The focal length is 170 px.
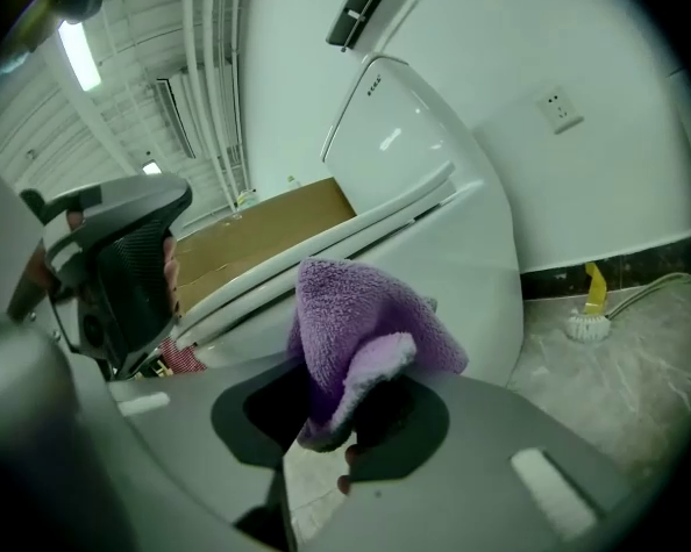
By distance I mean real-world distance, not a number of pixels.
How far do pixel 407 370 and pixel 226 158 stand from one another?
324.6cm

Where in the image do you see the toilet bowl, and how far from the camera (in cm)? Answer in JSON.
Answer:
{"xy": [429, 207], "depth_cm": 17.6}

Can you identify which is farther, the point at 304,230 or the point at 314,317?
the point at 304,230

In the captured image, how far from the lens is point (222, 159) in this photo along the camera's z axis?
208.9cm

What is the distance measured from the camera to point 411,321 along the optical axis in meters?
0.094

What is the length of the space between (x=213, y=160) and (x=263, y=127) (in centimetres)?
141.9

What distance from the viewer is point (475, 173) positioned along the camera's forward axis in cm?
22.7

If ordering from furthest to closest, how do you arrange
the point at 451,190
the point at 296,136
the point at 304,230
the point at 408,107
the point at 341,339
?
the point at 296,136, the point at 304,230, the point at 408,107, the point at 451,190, the point at 341,339

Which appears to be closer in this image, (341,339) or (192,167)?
(341,339)

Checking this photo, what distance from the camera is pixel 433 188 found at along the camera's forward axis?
0.582 feet

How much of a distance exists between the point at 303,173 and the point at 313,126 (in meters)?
0.417

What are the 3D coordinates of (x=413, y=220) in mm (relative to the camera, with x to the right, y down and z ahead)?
(70, -57, 170)

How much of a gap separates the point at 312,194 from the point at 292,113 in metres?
0.864

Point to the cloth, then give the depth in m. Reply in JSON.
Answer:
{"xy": [364, 332], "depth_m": 0.089}

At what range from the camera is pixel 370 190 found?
0.428 metres

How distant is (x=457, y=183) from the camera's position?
0.247 metres

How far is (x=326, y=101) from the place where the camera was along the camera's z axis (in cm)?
60.7

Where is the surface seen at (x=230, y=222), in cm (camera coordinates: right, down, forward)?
(-31.4, -14.5, 41.4)

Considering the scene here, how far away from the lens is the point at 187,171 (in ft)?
6.695
